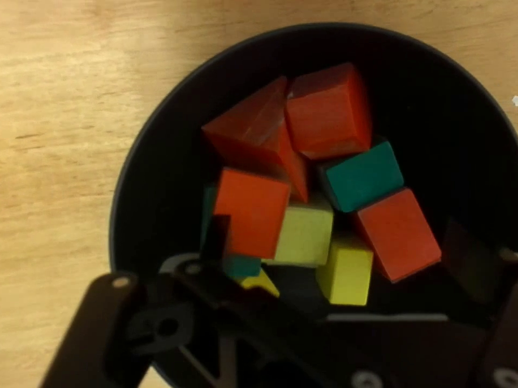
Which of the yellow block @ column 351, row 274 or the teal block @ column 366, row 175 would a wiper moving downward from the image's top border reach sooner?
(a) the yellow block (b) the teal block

b

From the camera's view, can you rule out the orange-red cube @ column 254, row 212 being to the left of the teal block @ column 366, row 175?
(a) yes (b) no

b

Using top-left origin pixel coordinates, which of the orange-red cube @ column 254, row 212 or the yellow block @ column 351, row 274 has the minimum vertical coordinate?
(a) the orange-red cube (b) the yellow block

a

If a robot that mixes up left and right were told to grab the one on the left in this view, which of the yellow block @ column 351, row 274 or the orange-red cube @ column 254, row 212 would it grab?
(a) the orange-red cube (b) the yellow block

b

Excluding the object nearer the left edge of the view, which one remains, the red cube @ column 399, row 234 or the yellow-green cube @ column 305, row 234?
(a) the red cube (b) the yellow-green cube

a

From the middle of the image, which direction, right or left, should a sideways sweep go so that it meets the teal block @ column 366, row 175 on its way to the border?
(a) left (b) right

b

